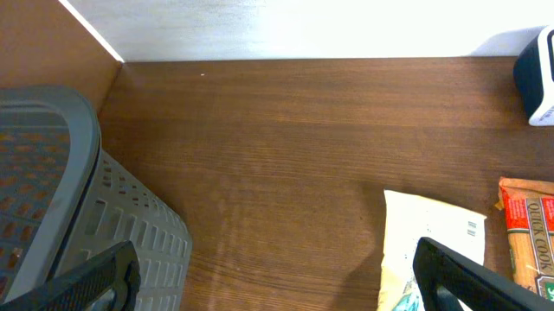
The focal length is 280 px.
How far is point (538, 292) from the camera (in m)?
0.313
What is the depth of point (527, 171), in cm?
39.8
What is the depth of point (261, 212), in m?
0.443
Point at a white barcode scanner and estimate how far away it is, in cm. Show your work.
Position in the image: (533, 68)
Edges: (533, 40), (533, 124)
Size in pixels = 124 − 40 = 84 px
Real size ≈ 12.9 cm
Distance = focal length × real size / size in pixels = 280 × 12.9 / 84 = 43.0 cm
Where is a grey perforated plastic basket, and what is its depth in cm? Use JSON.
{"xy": [85, 212], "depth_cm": 19.5}
